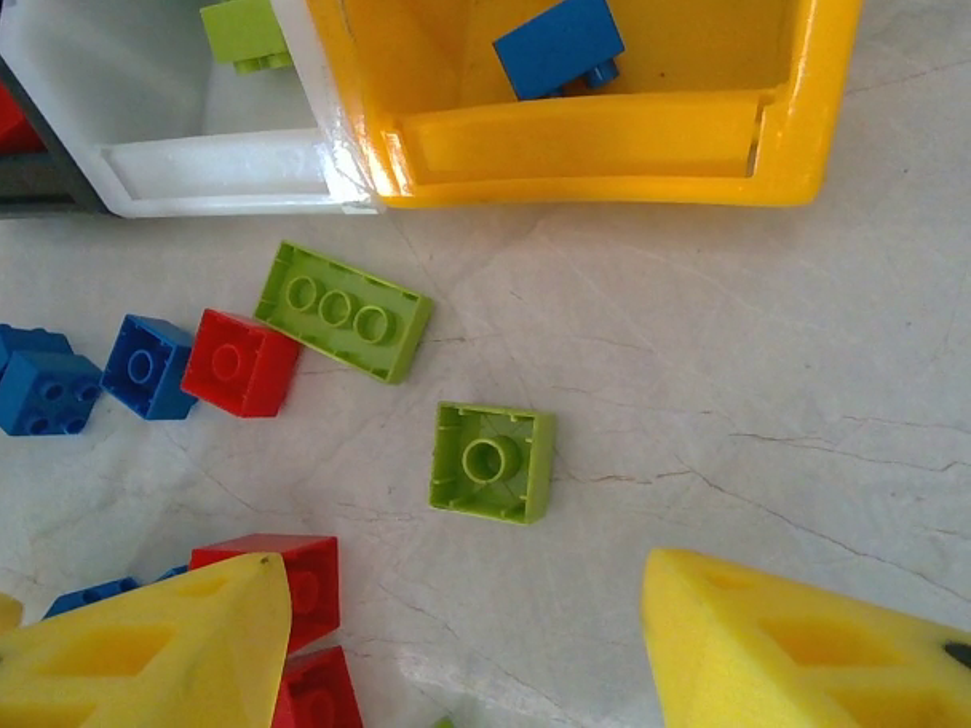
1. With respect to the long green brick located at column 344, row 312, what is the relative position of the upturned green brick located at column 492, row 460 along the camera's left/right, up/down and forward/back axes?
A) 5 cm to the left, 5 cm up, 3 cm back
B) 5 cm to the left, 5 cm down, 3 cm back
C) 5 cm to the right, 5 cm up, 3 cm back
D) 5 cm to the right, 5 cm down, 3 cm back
D
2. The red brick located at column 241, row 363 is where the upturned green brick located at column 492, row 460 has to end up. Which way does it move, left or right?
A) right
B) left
B
